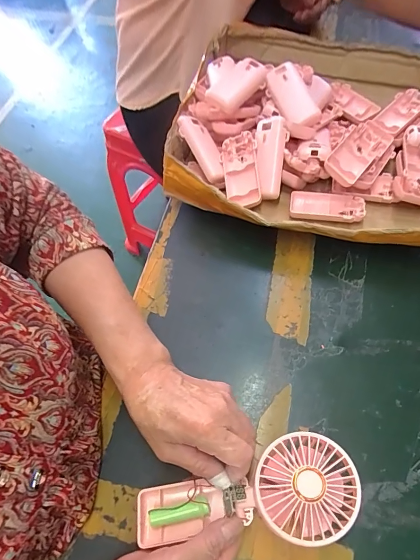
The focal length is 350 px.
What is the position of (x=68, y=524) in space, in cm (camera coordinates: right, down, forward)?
(-12.0, 20.9, 27.8)

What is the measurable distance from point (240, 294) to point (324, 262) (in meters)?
0.12

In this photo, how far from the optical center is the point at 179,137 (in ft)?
1.62

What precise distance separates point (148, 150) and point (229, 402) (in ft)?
2.69

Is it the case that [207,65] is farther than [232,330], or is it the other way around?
[207,65]

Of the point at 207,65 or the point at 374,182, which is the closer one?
the point at 374,182

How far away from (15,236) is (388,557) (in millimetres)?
417

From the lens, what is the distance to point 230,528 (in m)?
0.24

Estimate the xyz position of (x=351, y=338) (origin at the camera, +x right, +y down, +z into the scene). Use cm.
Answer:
(16.1, 6.8, 37.0)

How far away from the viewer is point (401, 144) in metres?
0.50

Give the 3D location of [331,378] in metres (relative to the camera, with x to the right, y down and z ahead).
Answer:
(0.129, 0.105, 0.344)

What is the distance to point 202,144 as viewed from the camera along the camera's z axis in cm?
49.8

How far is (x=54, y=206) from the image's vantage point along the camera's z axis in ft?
1.15

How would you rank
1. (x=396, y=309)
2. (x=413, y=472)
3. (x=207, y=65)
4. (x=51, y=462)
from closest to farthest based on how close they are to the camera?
(x=51, y=462)
(x=413, y=472)
(x=396, y=309)
(x=207, y=65)

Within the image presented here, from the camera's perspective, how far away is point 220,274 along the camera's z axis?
17.60 inches

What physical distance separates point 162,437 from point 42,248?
7.75 inches

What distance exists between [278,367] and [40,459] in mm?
228

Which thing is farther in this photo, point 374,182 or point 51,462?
point 374,182

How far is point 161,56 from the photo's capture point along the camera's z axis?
0.84 meters

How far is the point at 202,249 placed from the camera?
47.3 centimetres

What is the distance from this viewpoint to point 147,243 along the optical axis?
1375mm

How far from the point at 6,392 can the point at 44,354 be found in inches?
1.30

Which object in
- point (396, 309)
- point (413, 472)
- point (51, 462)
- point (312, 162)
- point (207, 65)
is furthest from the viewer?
point (207, 65)
